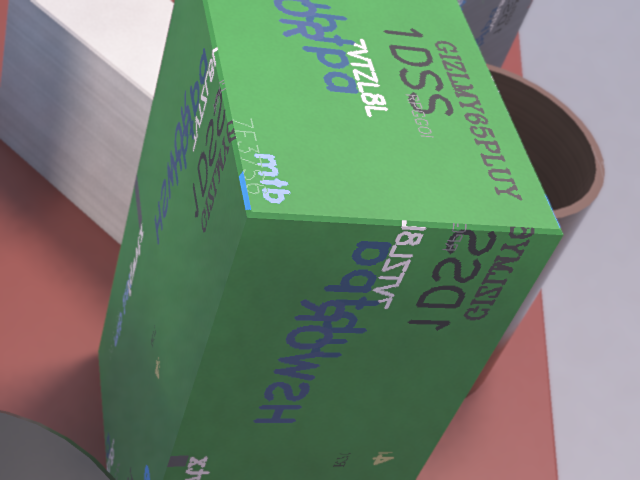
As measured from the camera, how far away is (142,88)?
365 mm

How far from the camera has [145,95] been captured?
0.36 m

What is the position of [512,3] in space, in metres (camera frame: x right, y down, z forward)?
(0.080, -0.099, 0.472)

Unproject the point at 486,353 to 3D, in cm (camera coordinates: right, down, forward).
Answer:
(3.7, 2.5, 25.1)

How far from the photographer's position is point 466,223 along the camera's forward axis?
219mm

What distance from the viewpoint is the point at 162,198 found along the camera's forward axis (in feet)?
0.92

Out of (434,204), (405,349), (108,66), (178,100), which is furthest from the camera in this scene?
(108,66)

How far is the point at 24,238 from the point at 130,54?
7.8 centimetres

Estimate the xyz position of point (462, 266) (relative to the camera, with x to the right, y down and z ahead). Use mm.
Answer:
(29, 5, 227)

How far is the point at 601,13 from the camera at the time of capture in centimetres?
232.2

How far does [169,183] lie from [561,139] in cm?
15.9

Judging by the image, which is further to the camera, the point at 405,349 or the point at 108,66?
the point at 108,66

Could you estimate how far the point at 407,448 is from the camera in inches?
10.83

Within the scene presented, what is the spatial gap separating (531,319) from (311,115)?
0.24 m

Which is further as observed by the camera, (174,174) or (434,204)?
(174,174)

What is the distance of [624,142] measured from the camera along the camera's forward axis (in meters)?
2.02

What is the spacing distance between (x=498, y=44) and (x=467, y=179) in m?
0.28

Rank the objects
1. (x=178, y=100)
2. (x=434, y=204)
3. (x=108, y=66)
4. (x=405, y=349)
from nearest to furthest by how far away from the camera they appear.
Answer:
(x=434, y=204)
(x=405, y=349)
(x=178, y=100)
(x=108, y=66)

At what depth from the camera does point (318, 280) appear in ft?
0.73

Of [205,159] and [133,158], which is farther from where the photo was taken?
[133,158]

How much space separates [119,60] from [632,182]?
1.68m

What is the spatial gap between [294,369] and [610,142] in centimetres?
184.9

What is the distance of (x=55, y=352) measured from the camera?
1.214 feet
